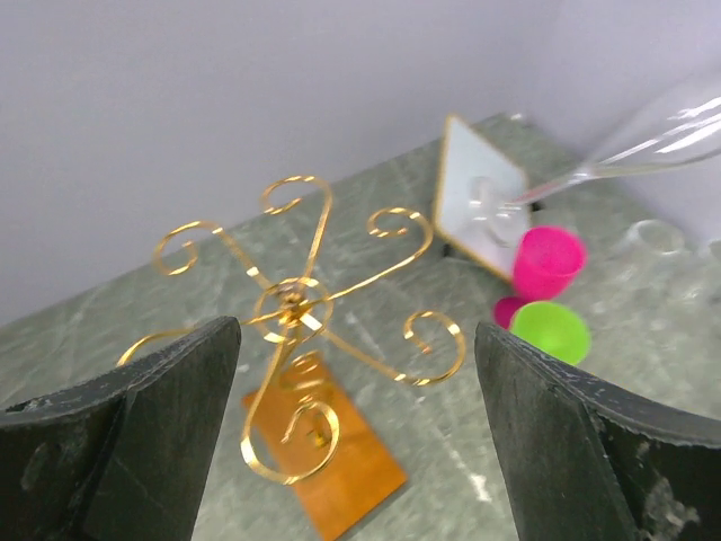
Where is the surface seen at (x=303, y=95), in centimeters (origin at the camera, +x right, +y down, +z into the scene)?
(-8.9, -28.5, 70.3)

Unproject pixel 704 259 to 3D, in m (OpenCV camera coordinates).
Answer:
(0.604, -0.024, 0.761)

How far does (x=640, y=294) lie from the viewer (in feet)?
2.355

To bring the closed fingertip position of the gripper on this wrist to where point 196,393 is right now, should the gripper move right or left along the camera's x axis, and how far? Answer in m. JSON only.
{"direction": "left", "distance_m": 0.043}

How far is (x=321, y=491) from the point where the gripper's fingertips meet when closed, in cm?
45.0

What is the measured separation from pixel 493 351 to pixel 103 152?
0.630 meters

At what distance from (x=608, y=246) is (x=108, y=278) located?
86.9 cm

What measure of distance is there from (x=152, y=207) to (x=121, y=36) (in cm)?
25.6

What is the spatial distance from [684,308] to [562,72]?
527mm

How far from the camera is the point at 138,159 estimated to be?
2.052 ft

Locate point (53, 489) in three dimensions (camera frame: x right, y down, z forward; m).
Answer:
(-0.044, 0.031, 0.062)

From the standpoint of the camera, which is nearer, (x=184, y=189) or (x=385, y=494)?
(x=385, y=494)

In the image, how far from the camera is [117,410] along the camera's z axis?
0.079 m

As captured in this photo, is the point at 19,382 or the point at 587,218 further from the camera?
the point at 587,218

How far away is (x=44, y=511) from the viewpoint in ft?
0.207

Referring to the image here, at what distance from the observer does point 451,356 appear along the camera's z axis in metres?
0.653

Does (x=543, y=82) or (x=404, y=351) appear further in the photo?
(x=543, y=82)

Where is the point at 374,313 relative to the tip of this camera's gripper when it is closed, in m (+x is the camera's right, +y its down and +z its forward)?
(0.023, 0.045, 0.548)

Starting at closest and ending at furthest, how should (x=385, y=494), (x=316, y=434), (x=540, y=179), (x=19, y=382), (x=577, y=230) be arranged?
(x=385, y=494) < (x=316, y=434) < (x=19, y=382) < (x=577, y=230) < (x=540, y=179)

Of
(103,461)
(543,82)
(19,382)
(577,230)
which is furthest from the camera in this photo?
(543,82)

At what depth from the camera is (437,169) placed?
90.1cm

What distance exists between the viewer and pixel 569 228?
805 millimetres

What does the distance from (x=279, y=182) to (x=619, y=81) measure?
2.164 feet

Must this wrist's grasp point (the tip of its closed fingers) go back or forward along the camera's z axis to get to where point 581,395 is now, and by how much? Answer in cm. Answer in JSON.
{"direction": "back", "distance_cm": 6.5}

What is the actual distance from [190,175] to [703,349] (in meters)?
0.830

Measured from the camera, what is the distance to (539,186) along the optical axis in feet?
2.708

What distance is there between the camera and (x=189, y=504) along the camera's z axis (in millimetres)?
110
